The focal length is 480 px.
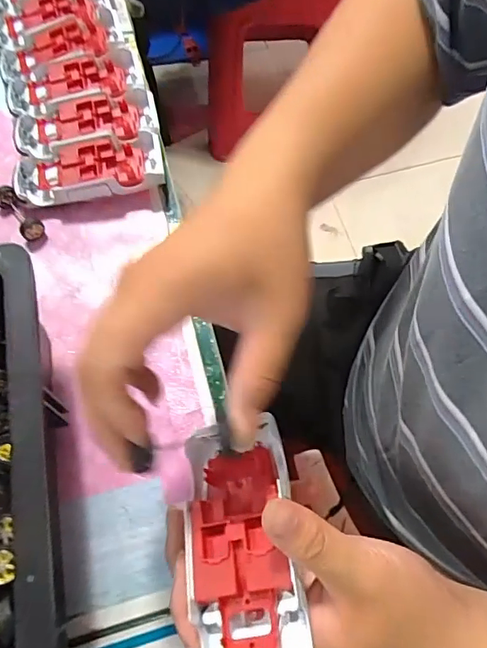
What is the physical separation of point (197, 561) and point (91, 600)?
123mm

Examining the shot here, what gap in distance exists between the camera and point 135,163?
1.406ft

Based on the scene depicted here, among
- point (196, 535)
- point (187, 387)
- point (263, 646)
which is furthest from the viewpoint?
point (187, 387)

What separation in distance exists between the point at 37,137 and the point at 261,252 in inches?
13.02

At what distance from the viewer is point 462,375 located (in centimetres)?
26.5

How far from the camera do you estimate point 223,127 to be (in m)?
1.301

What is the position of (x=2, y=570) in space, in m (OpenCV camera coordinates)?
(-0.125, 0.128, 0.250)

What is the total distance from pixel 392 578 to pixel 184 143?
127.4 cm

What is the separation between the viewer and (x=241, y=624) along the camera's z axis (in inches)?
9.08

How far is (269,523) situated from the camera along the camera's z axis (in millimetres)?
209

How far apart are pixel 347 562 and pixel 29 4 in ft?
1.936

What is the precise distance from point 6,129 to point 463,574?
1.798ft

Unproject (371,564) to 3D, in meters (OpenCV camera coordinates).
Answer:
(0.058, 0.109, 0.218)

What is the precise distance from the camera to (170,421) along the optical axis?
0.357 metres

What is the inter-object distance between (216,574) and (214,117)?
4.178ft

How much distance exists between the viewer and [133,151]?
43.3 centimetres

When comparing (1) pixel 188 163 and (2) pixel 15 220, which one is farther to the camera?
(1) pixel 188 163

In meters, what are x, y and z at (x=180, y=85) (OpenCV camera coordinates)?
(-0.194, -0.741, 1.472)

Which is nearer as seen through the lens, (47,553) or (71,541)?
(47,553)

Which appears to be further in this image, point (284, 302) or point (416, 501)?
point (416, 501)

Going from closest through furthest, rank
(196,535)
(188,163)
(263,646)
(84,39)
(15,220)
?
(263,646) → (196,535) → (15,220) → (84,39) → (188,163)

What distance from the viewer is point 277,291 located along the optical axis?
0.216 meters

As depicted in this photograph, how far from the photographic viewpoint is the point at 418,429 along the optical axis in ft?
1.018
